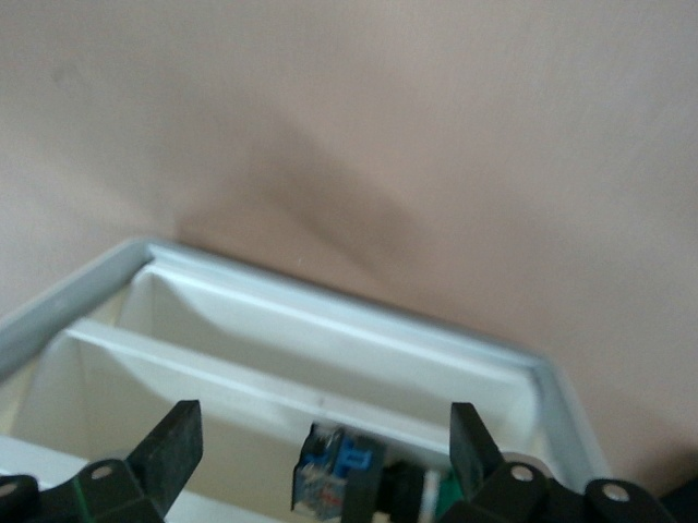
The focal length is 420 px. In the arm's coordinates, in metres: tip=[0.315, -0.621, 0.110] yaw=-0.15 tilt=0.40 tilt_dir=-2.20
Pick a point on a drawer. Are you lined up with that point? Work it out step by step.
Drawer: pixel (273, 361)
Going straight down, the gripper lands at: (371, 285)
Offset right in the picture ≈ -0.061 m
Offset up in the picture ≈ -0.046 m
Picture right, in the arm's axes = (cos(yaw), sin(yaw)) = (cos(-0.15), sin(-0.15)) = (0.989, -0.149)
Picture up, in the arm's axes = (-sin(yaw), cos(yaw)) = (0.149, 0.989)
Move = offset right × picture right + offset up × picture up = -0.061 × (0.989, -0.149) + (-0.046) × (0.149, 0.989) = (-0.067, -0.036) m
Target = tip + move = (0.315, -0.621) + (-0.067, -0.036) = (0.248, -0.657) m
Length of the move = √((-0.067)² + (-0.036)²) = 0.076 m
Lined up (within 0.02 m)? 0.076 ≥ 0.02, so no
